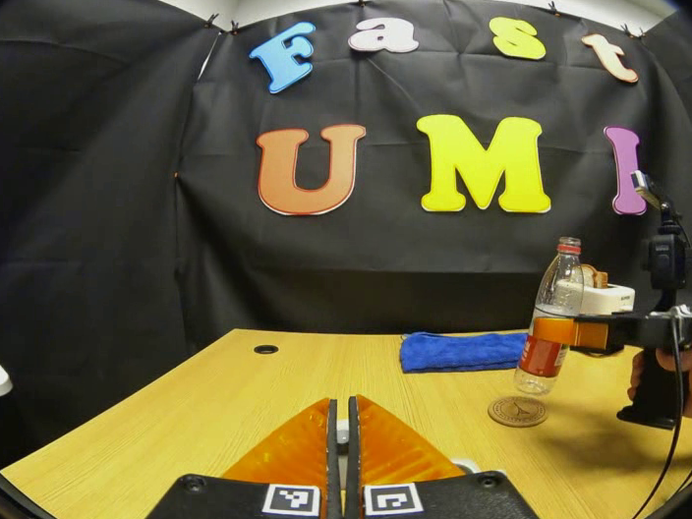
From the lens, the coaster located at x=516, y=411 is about 0.334 m away.
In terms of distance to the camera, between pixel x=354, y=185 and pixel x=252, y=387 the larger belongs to pixel x=354, y=185.
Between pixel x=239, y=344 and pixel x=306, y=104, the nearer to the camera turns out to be pixel x=239, y=344.
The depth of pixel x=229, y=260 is 0.799 m.
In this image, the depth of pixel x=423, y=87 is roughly 0.718 m.
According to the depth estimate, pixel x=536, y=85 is 0.639 m from the camera.
